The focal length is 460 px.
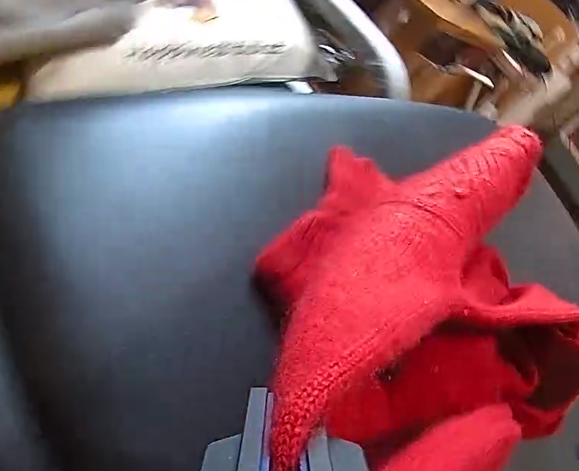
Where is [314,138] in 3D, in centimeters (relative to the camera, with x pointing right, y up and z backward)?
(2.4, 9.4, -43.8)

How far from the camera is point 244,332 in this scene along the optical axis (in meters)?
0.282

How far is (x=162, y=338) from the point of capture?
0.253 metres

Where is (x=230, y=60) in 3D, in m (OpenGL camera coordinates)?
(-0.089, 0.266, -0.661)

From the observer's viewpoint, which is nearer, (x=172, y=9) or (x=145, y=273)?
(x=145, y=273)

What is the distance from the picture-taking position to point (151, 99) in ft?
1.165

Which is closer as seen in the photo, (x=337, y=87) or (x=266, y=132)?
(x=266, y=132)

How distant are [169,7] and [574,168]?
2.599 meters

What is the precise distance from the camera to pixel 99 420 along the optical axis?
8.22 inches

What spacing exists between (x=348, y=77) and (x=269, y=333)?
2.052ft

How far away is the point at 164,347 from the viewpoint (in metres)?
0.251

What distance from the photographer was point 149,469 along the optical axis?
0.680 feet

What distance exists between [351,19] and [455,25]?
50.4cm

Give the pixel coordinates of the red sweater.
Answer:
[397,264]

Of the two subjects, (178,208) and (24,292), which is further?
(178,208)

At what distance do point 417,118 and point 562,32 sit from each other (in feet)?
6.080

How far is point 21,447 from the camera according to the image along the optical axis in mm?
180

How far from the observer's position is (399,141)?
1.729 feet
